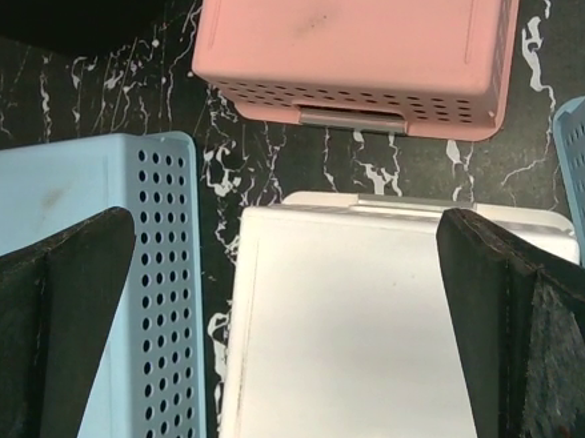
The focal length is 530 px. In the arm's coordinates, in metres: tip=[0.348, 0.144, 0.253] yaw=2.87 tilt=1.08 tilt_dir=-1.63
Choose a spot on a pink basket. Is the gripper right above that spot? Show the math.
Pink basket: pixel (360, 4)
Where the gripper would land: (393, 230)
Gap right in the image ≈ -0.015 m
Gap up in the image ≈ 0.134 m
Image right, in the arm's axes = (cos(yaw), sin(yaw)) = (cos(2.87), sin(2.87)) = (-0.963, 0.268)
Image up, in the arm's axes = (-sin(yaw), cos(yaw)) = (-0.268, -0.963)
Move = gap right × image right + gap up × image up = -0.015 × (-0.963, 0.268) + 0.134 × (-0.268, -0.963) = (-0.021, -0.133) m
Goal = tip + move = (0.348, 0.144) + (-0.021, -0.133) = (0.327, 0.011) m
Distance to move = √((-0.021)² + (-0.133)²) = 0.135 m
Lined up (within 0.02 m)? 0.135 ≥ 0.02, so no
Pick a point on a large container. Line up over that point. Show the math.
Large container: pixel (345, 381)
Where the gripper would land: (393, 230)
Gap right in the image ≈ -0.031 m
Gap up in the image ≈ -0.083 m
Image right, in the arm's axes = (cos(yaw), sin(yaw)) = (cos(2.87), sin(2.87)) = (-0.963, 0.268)
Image up, in the arm's axes = (-sin(yaw), cos(yaw)) = (-0.268, -0.963)
Move = gap right × image right + gap up × image up = -0.031 × (-0.963, 0.268) + (-0.083) × (-0.268, -0.963) = (0.052, 0.072) m
Goal = tip + move = (0.348, 0.144) + (0.052, 0.072) = (0.400, 0.216) m
Distance to move = √(0.052² + 0.072²) = 0.089 m
Lined up to begin with (within 0.02 m)? 0.089 ≥ 0.02, so no
